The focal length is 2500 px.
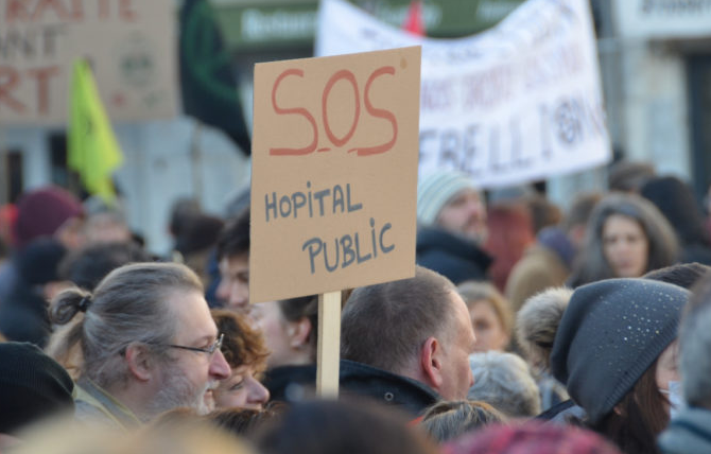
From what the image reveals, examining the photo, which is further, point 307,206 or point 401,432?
point 307,206

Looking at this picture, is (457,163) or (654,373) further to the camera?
(457,163)

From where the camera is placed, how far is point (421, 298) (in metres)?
6.47

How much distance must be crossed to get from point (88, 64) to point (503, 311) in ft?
27.5

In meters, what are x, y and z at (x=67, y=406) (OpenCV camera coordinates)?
(-0.65, 0.40, 5.63)

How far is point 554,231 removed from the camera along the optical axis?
13.8 metres

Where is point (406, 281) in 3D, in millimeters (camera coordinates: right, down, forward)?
(136, 144, 6607)

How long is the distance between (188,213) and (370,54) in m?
8.81

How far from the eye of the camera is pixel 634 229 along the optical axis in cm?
1134

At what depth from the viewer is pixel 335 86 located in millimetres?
6485

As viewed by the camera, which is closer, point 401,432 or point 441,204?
point 401,432

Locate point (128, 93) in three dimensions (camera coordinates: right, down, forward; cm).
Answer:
(-166, -98, 1832)

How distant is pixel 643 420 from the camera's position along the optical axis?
17.7 ft

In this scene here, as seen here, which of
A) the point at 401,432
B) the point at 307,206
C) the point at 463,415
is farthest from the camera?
the point at 307,206

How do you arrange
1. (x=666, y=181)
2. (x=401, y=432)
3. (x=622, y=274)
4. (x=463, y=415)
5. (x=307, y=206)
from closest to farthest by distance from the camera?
(x=401, y=432) → (x=463, y=415) → (x=307, y=206) → (x=622, y=274) → (x=666, y=181)

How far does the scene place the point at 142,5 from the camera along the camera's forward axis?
1783 cm

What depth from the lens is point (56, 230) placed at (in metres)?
16.2

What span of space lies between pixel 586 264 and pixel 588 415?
579 centimetres

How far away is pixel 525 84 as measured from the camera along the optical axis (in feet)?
50.6

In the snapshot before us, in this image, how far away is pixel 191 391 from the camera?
6.53 metres

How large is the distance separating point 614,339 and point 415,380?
78cm

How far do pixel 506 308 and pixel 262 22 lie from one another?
17787mm

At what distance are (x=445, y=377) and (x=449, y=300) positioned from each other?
236 millimetres
